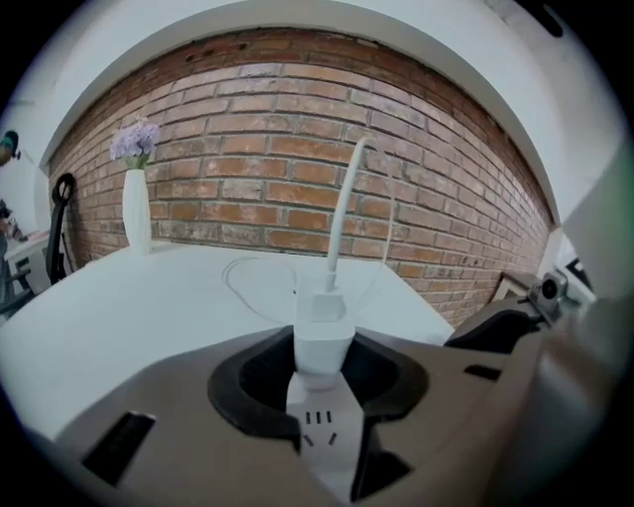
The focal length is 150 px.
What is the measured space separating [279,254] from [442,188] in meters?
0.55

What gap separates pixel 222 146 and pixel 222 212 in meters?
0.18

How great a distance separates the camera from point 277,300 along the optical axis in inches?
8.71

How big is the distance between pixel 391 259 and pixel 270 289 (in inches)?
14.81

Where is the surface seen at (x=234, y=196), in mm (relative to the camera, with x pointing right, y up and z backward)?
(-216, 148, -348)

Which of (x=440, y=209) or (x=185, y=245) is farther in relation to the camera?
(x=440, y=209)

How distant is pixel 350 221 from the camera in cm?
39.4

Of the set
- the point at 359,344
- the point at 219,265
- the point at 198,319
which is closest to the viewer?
the point at 359,344

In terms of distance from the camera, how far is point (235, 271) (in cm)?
28.0

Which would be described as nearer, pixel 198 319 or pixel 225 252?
pixel 198 319

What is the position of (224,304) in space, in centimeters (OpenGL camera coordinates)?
(-13.6, -7.6, -19.3)

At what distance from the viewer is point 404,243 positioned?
0.43 metres

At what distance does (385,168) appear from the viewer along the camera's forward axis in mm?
353

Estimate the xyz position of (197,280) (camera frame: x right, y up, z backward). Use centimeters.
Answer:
(-21.9, -5.1, -23.0)

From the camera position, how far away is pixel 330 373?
9.0 cm

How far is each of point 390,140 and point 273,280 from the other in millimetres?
461

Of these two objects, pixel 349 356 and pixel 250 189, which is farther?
pixel 250 189

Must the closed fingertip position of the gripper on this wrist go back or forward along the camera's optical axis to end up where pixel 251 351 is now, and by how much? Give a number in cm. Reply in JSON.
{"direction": "back", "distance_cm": 5.0}

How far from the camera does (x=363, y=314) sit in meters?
0.21

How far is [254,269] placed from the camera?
11.74 inches

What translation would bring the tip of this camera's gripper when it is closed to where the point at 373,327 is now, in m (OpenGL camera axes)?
(0.071, -0.050, -0.080)

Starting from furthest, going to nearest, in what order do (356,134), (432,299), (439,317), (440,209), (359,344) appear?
(432,299) > (440,209) > (356,134) > (439,317) > (359,344)

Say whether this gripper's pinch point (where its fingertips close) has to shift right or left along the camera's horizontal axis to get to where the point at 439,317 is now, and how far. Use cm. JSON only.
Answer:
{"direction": "right", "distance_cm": 20.7}

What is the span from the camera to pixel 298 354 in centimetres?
8.1

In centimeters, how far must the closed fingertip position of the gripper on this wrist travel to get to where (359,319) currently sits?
11.5

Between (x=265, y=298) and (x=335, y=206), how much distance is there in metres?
0.28

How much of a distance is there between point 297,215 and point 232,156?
0.762ft
